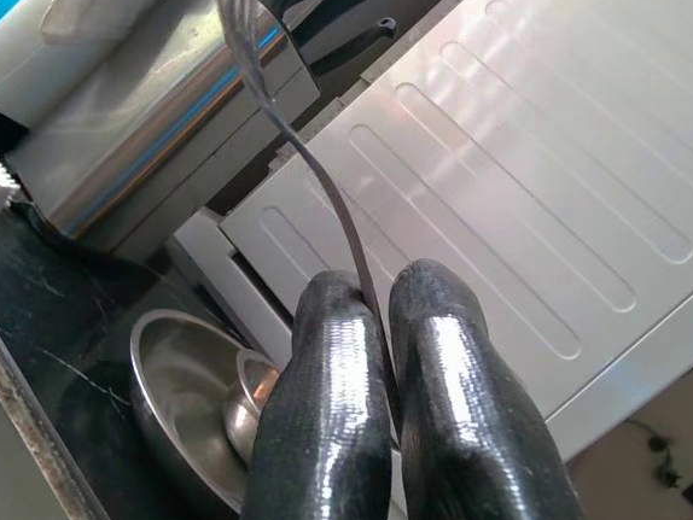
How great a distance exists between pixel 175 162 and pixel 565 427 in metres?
0.50

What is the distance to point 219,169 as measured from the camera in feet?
1.28

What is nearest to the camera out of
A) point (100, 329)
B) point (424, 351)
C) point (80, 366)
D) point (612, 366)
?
point (424, 351)

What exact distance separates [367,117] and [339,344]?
59.8 cm

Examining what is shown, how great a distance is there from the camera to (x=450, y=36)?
62.4cm

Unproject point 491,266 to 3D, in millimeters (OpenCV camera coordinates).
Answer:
(179, 8, 590)

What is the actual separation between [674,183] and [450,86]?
291 mm

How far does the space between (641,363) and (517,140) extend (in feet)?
0.99

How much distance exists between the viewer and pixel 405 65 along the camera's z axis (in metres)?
0.63

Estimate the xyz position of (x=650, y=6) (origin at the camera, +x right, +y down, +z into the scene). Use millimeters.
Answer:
(373, -312, 587)

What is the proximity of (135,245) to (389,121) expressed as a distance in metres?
0.37

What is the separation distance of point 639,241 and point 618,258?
0.03 metres

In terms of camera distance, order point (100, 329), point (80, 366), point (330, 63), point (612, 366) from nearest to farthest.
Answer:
point (80, 366)
point (100, 329)
point (330, 63)
point (612, 366)

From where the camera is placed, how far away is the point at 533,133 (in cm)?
59.4

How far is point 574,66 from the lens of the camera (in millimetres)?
593

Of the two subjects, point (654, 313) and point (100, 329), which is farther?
point (654, 313)

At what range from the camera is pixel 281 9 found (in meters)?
0.38

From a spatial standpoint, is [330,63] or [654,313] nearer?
[330,63]

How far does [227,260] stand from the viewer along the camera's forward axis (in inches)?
24.27

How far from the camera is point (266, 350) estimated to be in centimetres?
58.9

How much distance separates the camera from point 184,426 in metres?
0.30

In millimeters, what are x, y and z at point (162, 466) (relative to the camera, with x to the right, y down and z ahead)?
(-95, 107, 244)

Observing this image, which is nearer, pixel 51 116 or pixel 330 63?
pixel 51 116
